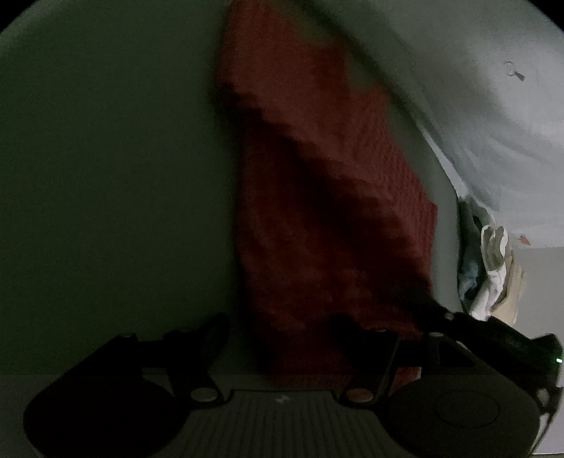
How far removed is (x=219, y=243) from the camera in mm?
163

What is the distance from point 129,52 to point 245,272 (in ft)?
0.61

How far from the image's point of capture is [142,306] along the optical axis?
0.414 feet

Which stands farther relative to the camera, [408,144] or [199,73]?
[408,144]

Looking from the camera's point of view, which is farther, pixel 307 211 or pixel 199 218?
pixel 307 211

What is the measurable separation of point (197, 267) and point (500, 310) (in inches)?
25.97

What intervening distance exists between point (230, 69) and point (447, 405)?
0.24 metres

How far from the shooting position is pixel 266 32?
0.20 m

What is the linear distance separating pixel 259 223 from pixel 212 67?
0.14 meters

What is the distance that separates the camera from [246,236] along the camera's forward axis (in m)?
0.17

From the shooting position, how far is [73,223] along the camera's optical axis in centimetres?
10.6

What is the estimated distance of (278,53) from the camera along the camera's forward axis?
0.21 meters

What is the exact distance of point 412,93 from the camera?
0.38 metres

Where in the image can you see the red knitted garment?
[317,197]

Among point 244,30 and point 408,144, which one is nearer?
point 244,30

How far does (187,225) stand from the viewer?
15.0 centimetres

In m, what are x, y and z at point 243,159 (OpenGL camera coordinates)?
(-0.028, 0.067, -0.181)

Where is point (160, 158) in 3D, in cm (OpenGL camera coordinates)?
(-7.3, 5.8, -14.3)
